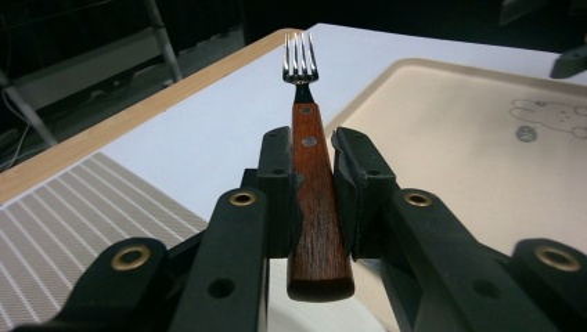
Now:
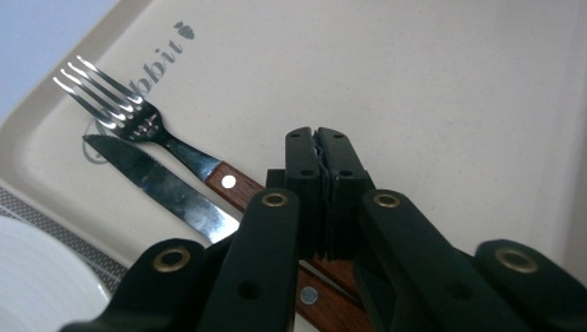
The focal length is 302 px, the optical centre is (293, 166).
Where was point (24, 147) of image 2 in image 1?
hidden
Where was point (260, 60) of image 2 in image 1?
hidden
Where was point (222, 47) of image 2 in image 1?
hidden
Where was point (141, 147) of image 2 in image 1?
hidden
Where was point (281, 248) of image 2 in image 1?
on the gripper
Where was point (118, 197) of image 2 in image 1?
hidden
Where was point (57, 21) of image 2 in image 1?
[257, 146]
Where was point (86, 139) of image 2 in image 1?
hidden
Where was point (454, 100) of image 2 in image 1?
[541, 235]
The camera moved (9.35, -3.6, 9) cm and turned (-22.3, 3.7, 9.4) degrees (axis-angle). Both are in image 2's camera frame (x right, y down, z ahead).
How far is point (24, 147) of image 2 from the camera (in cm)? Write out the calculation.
Same point in image 1: hidden, so can't triangulate
Estimated depth ≈ 16.2 cm
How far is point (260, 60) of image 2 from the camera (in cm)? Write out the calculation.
Same point in image 1: hidden, so can't triangulate
Estimated depth ≈ 17.0 cm
